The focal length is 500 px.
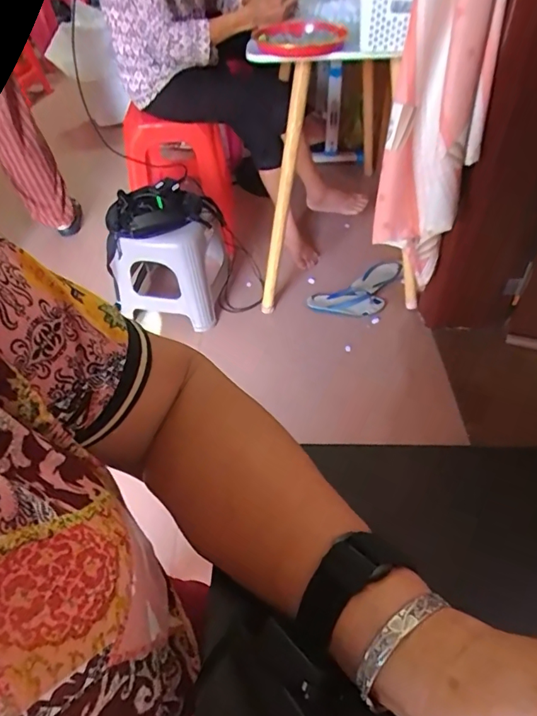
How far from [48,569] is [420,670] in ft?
0.500

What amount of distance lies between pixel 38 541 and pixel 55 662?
0.152 ft

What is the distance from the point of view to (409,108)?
109.3cm

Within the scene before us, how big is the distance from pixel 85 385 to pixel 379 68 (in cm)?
177.5

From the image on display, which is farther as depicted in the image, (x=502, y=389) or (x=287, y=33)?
(x=502, y=389)

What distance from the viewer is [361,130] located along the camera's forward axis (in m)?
2.051

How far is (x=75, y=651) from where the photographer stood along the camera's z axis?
0.202 meters

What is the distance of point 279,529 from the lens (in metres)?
0.251

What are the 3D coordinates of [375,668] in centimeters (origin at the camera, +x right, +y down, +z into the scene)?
(4.3, 12.5, 20.0)

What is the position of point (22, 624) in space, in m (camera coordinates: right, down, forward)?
(-0.094, 0.102, 0.190)

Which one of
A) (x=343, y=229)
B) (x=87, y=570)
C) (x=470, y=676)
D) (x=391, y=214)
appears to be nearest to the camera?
(x=470, y=676)

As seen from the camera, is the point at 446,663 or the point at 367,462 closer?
the point at 446,663

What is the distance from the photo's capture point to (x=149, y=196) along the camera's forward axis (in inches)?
54.93

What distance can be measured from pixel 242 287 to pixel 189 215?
37.2 centimetres

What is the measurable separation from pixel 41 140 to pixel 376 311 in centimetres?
124.5

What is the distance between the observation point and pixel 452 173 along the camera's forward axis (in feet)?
3.605

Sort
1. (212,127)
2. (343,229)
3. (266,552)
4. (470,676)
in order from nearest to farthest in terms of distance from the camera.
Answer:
1. (470,676)
2. (266,552)
3. (212,127)
4. (343,229)

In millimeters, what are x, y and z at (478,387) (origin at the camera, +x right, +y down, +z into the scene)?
(678, 95, 1609)

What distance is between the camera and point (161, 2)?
3.942 ft

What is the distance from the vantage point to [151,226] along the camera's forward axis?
1.389m

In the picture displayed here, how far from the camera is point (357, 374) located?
5.013 feet

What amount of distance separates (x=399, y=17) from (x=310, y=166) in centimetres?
68.9

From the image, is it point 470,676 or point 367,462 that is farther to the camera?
point 367,462
